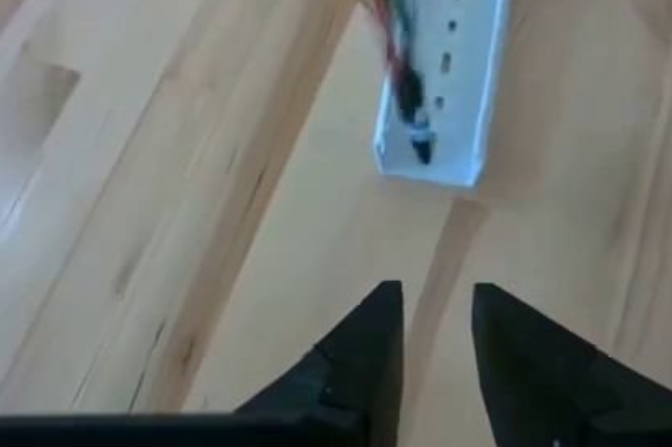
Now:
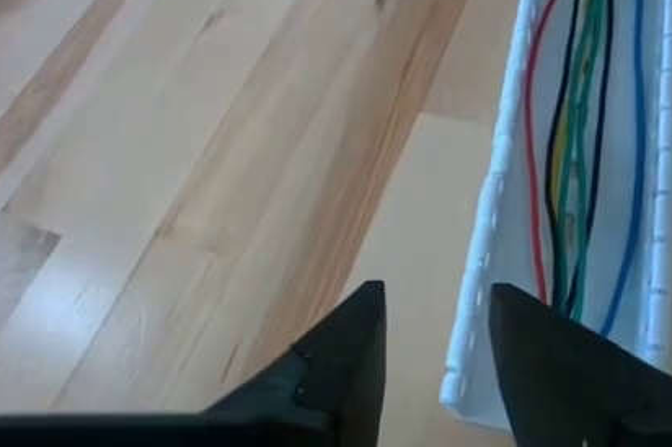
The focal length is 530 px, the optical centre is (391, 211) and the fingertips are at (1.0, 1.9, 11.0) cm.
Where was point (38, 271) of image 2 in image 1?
[64, 104]
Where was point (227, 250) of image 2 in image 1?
[221, 88]
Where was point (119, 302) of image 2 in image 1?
[139, 128]
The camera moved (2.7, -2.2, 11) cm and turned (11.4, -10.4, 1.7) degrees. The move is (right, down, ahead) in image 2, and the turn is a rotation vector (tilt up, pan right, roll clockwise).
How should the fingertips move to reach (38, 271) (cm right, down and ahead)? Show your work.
Same point in image 1: (64, 104)
Lens distortion: small
Without the rotation = (64, 104) rotated by (-11.4, 10.4, -1.7) degrees = (188, 223)
Shift in x = 188 - 38 = 150 px
Pixels from centre = 188 - 391 = -203 px
Depth = (focal length * move right - pixels from centre * move ahead) / shift = (530 * 2.7 - (-203) * 11) / 150 = (1431 - (-2233)) / 150 = 3664 / 150 = 24.4 cm
Right of the camera: about -16.5 cm
Down from the camera: about 2.8 cm
From the fingertips = (right, down, depth) - fingertips = (-16.5, 2.8, 24.4) - (1.0, 1.9, 11.0) = (-17.5, 0.9, 13.4) cm
Between the fingers? no
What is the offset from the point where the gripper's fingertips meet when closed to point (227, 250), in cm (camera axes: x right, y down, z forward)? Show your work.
Same point in image 1: (221, 88)
Lens distortion: small
Without the rotation = (221, 88) rotated by (-11.4, 10.4, -1.7) degrees = (324, 202)
Shift in x = 324 - 227 = 97 px
Pixels from centre = 324 - 391 = -67 px
Depth = (focal length * move right - pixels from centre * move ahead) / shift = (530 * 2.7 - (-67) * 11) / 97 = (1431 - (-737)) / 97 = 2168 / 97 = 22.4 cm
Right of the camera = (x - centre x) * depth / focal length = (227 - 391) * 22.4 / 530 = -6.9 cm
Down from the camera = (y - centre y) * depth / focal length = (250 - 211) * 22.4 / 530 = 1.6 cm
From the fingertips = (right, down, depth) - fingertips = (-6.9, 1.6, 22.4) - (1.0, 1.9, 11.0) = (-7.9, -0.3, 11.4) cm
Between the fingers? no
